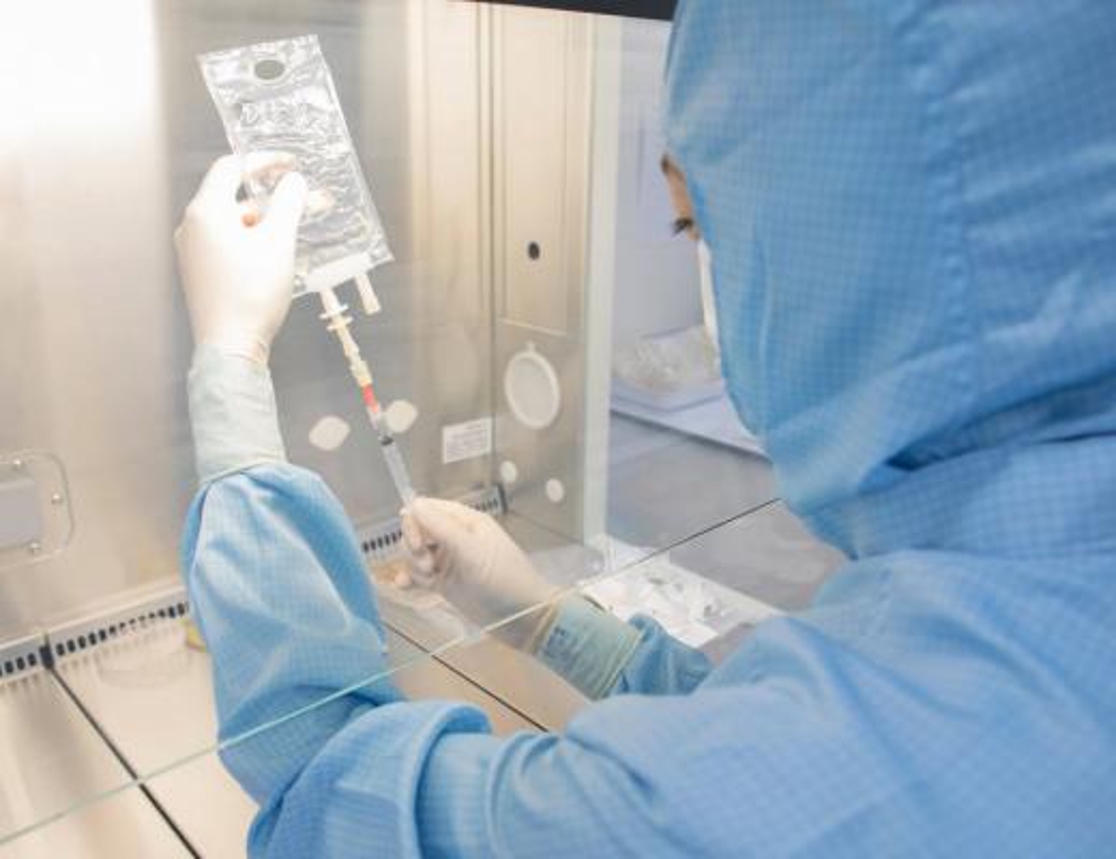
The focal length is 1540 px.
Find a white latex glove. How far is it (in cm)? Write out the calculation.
Pixel: (241, 256)
Edge pixels: (228, 353), (256, 155)
Span in pixels = sqrt((256 - 228)^2 + (353 - 155)^2) = 200 px
Actual span ≈ 13.5 cm
Depth = focal length * actual span / span in pixels = 1540 * 13.5 / 200 = 104.0 cm
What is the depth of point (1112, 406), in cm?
75.4
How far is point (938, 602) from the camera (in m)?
0.742
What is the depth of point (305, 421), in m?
1.214
